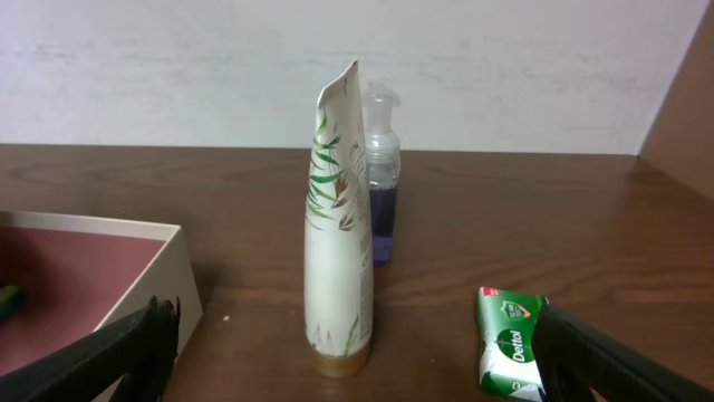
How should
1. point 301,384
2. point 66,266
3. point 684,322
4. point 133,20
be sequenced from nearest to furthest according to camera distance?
point 301,384 < point 66,266 < point 684,322 < point 133,20

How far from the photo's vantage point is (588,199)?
504 mm

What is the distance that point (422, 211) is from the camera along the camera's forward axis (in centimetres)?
45.9

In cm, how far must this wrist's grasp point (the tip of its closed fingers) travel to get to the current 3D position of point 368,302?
15.0

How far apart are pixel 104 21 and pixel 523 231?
0.622m

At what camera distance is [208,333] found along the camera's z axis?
29.1 centimetres

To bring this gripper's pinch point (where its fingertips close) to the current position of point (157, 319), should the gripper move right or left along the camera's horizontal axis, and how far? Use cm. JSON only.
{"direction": "left", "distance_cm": 4.7}

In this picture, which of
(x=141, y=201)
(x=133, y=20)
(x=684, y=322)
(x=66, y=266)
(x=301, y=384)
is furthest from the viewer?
(x=133, y=20)

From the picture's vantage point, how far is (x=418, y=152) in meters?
0.617

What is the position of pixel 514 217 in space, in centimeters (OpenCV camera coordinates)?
(20.4, 2.2, 45.7)

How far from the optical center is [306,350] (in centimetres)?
28.1

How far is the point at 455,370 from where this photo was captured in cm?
27.1

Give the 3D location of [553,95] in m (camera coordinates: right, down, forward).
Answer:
(0.324, -0.168, 0.581)

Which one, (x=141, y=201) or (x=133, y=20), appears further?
(x=133, y=20)

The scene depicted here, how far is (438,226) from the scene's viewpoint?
1.421ft

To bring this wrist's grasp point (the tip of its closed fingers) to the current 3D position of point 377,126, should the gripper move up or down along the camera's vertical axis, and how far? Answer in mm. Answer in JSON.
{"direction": "up", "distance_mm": 100}

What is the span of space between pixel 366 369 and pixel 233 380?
0.096 meters

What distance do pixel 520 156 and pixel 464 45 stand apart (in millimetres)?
212

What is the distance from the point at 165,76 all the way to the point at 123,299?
43.6cm

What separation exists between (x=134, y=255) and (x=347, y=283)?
0.171 m

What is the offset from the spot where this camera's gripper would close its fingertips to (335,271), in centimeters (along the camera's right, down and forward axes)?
(-1.1, 0.8, 11.9)

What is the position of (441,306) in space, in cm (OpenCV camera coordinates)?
(7.9, 9.6, 32.5)

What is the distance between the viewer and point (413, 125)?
59.7cm

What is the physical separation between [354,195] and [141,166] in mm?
461

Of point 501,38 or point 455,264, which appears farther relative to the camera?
point 501,38

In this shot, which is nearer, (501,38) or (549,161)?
(501,38)

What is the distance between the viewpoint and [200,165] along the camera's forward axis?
54.2 cm
